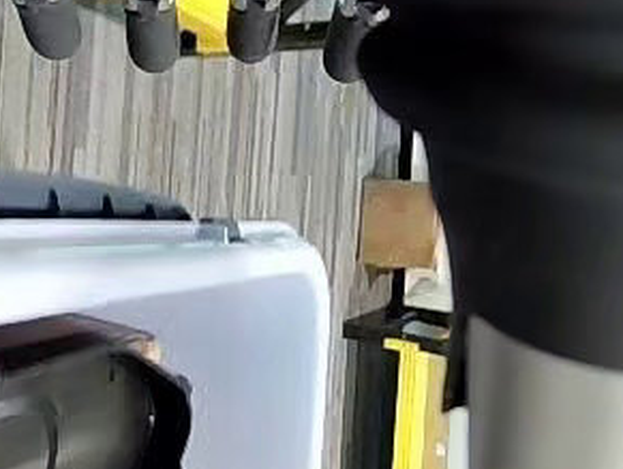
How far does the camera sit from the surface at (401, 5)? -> Approx. 6.3 cm
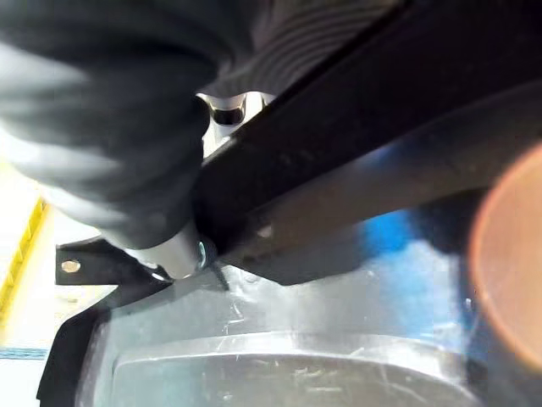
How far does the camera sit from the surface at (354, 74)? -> Approx. 7.6 cm
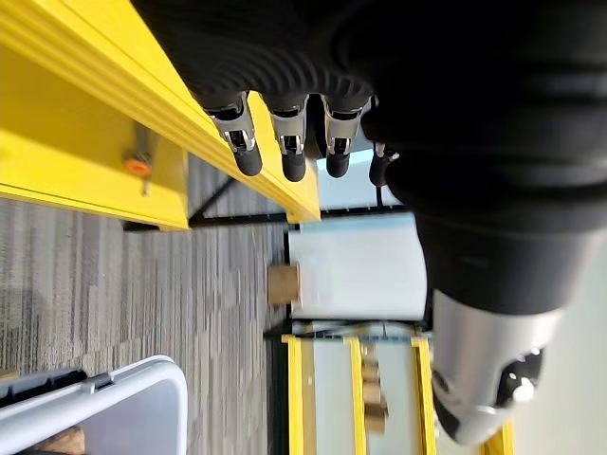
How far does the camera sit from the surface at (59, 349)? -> Approx. 63.7 cm
